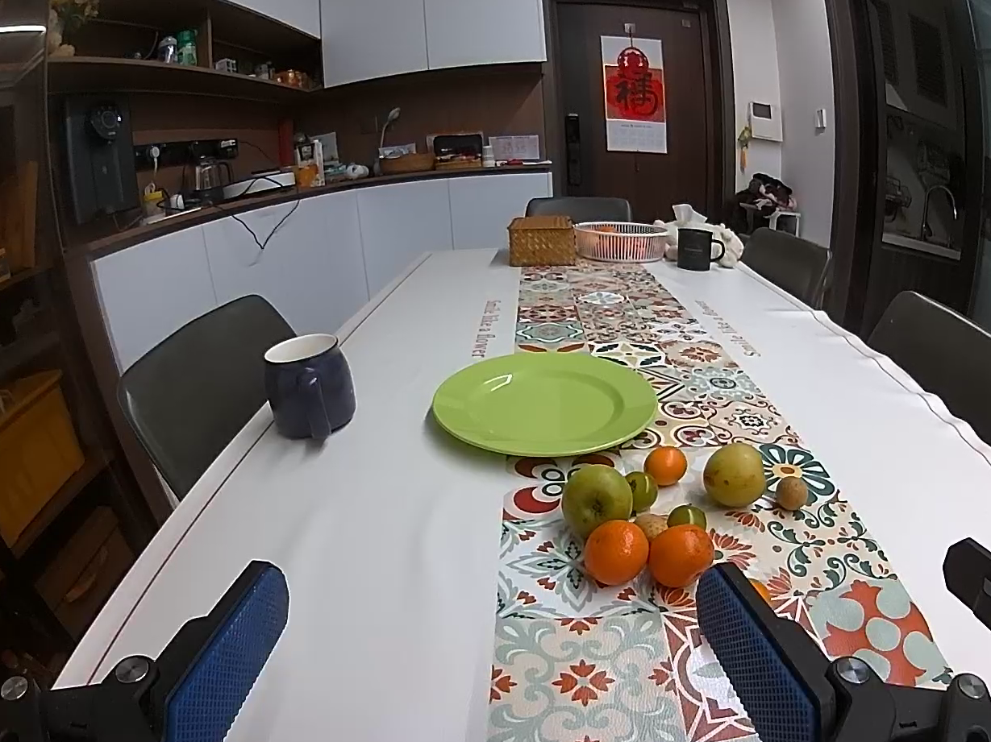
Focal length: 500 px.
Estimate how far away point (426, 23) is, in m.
1.645
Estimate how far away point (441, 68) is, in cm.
175.9
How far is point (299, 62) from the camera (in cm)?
181.5
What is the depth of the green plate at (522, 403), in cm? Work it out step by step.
Real span: about 21.8 cm
Edges: (432, 404), (656, 404)
Apparent span = 656 - 432 = 224 px
Depth = focal length * real span / apparent span = 500 * 21.8 / 224 = 48.7 cm
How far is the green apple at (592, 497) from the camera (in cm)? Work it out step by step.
Real span: about 4.7 cm
Edges: (562, 512), (626, 481)
Apparent span = sqrt((626 - 562)^2 + (512 - 481)^2) = 71 px
Depth = focal length * real span / apparent span = 500 * 4.7 / 71 = 33.1 cm
